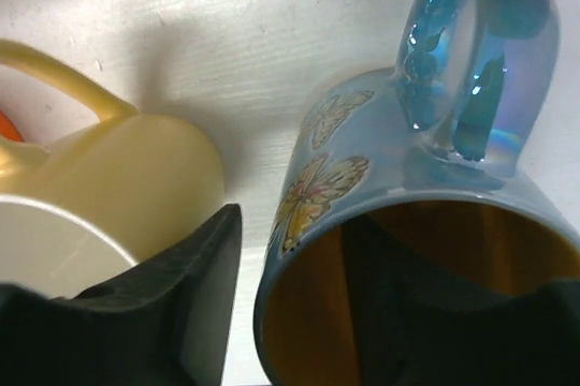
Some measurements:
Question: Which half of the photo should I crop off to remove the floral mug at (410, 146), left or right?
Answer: right

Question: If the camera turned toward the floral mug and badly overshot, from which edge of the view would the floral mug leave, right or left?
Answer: left

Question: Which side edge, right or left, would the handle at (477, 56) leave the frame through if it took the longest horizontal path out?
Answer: left

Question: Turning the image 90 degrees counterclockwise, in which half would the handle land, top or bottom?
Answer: top

